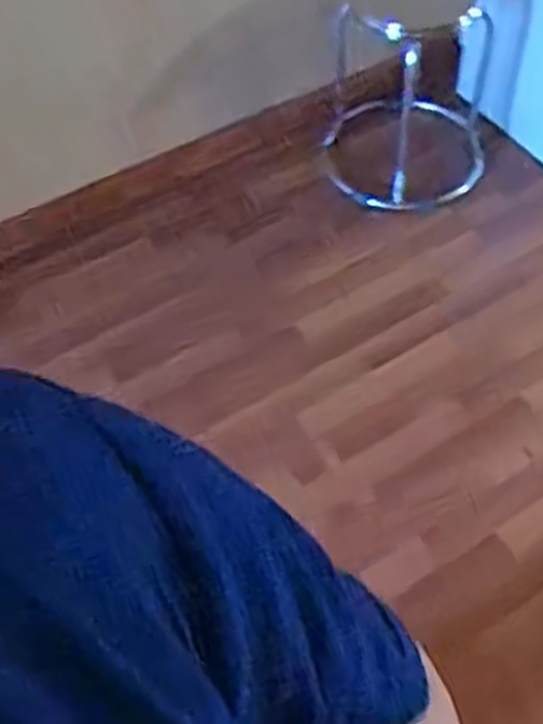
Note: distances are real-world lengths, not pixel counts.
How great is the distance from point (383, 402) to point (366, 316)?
0.21 m

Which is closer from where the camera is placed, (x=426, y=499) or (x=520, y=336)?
(x=426, y=499)

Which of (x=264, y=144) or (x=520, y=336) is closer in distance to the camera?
(x=520, y=336)

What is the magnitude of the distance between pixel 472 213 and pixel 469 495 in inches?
26.42

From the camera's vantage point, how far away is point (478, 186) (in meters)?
1.91

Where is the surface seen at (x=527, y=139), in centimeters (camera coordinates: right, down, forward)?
(58.2, -50.6, 194.0)

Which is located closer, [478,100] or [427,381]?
[427,381]

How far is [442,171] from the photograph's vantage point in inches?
74.91

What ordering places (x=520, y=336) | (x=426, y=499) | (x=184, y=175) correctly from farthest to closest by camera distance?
(x=184, y=175) > (x=520, y=336) > (x=426, y=499)

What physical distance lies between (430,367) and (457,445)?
0.18m

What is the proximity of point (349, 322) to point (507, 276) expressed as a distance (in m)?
0.35

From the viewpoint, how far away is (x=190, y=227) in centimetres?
186.0

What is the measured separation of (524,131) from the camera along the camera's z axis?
1.93 meters

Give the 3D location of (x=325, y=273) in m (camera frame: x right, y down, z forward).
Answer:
(0.116, -0.189, 1.826)

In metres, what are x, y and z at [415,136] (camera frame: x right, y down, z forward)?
(0.325, -0.509, 1.931)

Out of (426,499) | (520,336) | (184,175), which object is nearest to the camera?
(426,499)

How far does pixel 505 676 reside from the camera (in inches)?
53.14

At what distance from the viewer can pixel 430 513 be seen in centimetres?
152.0

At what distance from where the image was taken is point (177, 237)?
1847 millimetres

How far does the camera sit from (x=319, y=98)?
1977 millimetres

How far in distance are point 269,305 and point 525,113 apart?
28.37 inches

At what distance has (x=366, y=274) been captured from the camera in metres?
1.81

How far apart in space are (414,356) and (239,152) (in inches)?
23.88
